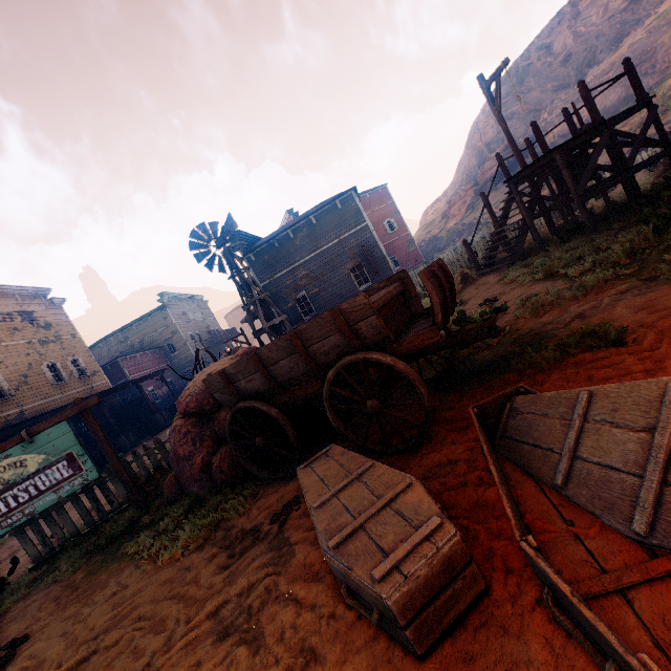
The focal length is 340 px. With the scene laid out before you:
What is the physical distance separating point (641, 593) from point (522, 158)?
1172 cm

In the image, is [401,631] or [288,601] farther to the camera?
[288,601]

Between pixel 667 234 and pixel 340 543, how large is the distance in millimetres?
7210

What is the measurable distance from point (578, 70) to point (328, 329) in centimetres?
7109

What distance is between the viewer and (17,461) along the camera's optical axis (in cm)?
548

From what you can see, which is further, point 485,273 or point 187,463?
point 485,273

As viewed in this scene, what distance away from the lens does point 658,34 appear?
34.8m

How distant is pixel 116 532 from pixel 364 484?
5626 mm

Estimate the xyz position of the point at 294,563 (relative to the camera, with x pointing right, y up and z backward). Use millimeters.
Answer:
(-322, -1772, -2607)

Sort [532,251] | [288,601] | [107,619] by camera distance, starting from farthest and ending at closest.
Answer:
[532,251]
[107,619]
[288,601]

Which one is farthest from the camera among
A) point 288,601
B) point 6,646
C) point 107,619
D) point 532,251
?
point 532,251

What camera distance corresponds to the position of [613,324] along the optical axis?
3.65 meters

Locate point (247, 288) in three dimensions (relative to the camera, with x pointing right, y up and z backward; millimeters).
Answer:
(-4334, 2310, -16609)

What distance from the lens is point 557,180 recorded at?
1048cm

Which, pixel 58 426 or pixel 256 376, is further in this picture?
pixel 58 426

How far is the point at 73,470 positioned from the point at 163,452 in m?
1.67

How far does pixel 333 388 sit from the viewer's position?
359 cm

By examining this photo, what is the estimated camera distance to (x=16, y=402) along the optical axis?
1872cm

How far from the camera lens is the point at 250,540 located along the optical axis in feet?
11.0

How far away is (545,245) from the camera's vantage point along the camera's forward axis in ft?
35.0

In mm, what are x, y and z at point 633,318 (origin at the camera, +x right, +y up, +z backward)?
(3178, 184, -3574)

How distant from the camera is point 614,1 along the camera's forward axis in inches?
1860

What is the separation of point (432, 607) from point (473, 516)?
80 centimetres
